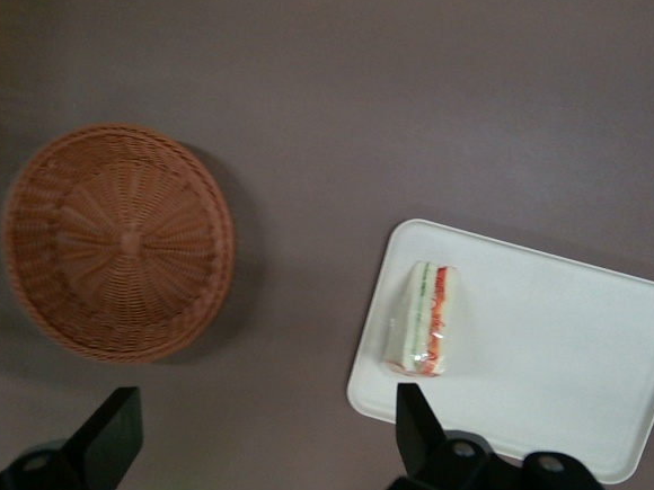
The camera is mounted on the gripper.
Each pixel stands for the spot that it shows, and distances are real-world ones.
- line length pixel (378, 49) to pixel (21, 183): 46.5cm
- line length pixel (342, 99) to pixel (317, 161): 8.2cm
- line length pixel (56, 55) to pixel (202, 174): 26.8cm
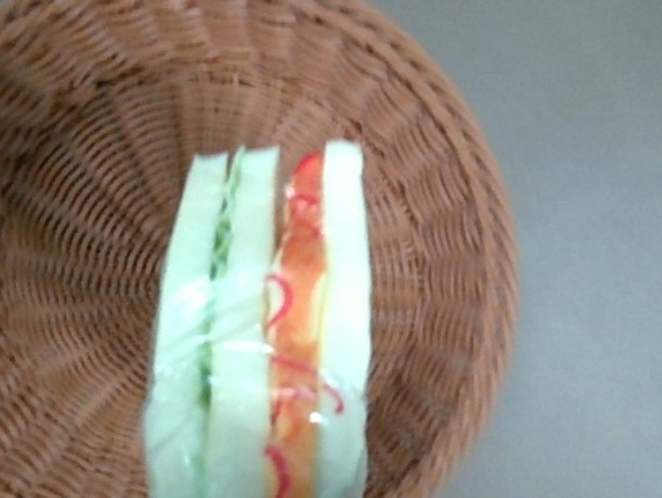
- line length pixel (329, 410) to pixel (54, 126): 25.7cm
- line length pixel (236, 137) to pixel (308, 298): 20.2cm
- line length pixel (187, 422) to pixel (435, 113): 19.4cm
